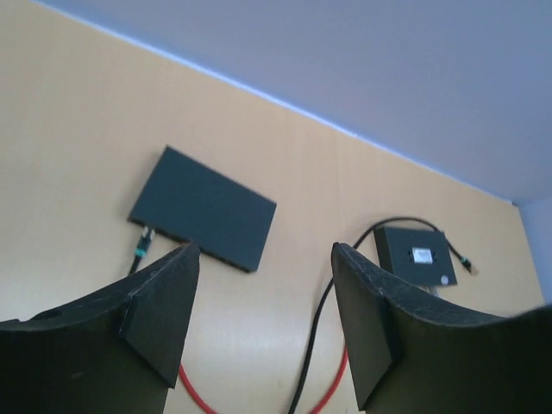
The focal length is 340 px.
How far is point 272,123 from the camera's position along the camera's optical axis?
1.750 ft

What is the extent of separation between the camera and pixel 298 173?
0.52m

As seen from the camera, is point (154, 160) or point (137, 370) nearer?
point (137, 370)

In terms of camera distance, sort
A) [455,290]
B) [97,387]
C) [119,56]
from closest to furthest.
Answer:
1. [97,387]
2. [119,56]
3. [455,290]

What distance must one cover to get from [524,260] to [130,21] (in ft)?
3.04

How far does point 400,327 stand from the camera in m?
0.07

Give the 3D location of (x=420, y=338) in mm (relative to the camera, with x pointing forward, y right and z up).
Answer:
(60, 25, -23)

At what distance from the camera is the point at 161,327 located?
0.342 feet

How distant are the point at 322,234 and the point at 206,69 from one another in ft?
1.00

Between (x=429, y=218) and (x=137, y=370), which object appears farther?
(x=429, y=218)

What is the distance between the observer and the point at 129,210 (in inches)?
14.98

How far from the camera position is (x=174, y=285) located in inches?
4.60

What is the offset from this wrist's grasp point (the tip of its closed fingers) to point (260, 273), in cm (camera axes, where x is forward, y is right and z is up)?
(28.3, -1.8, -6.3)

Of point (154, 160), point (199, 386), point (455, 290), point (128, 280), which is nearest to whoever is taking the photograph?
point (128, 280)

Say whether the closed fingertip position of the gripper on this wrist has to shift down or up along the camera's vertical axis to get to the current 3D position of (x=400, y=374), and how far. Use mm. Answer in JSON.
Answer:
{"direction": "down", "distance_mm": 18}

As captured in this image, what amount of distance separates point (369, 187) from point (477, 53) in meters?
0.25

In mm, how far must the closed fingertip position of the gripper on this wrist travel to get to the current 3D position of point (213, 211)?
269

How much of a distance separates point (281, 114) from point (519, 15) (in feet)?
1.10

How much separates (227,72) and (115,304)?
0.51 meters

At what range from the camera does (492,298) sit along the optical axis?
0.67m

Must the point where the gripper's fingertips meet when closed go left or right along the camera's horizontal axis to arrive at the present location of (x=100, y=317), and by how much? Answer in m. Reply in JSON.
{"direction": "left", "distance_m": 0.031}

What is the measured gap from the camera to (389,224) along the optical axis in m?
0.58

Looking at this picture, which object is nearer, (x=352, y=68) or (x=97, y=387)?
(x=97, y=387)

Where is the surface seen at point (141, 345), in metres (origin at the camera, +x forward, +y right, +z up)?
(0.089, -0.036, -0.035)

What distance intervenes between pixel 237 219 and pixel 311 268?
13.2cm

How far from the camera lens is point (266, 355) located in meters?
0.40

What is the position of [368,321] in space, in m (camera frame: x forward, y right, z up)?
(0.093, 0.025, -0.030)
